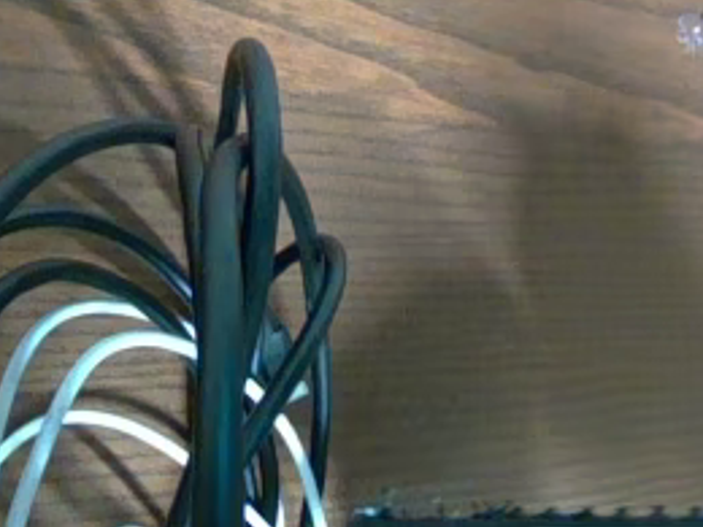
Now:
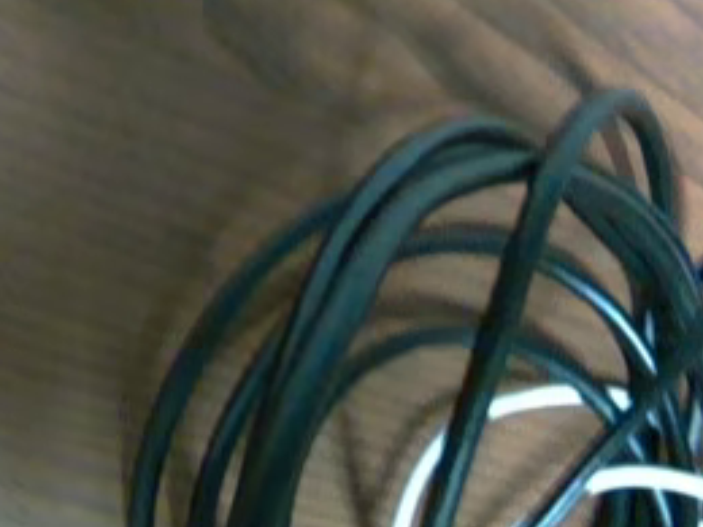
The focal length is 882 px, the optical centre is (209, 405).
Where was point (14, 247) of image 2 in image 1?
out of view
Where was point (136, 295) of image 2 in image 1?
out of view
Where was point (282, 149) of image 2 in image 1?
out of view
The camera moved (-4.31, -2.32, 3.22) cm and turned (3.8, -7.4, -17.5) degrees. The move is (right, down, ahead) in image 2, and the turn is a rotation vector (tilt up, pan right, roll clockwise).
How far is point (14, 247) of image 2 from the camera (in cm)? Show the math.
Match in image 1: out of view, so can't triangulate
Estimated depth ≈ 14.8 cm
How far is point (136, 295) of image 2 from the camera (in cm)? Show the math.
Match in image 1: out of view, so can't triangulate
Estimated depth ≈ 15.6 cm
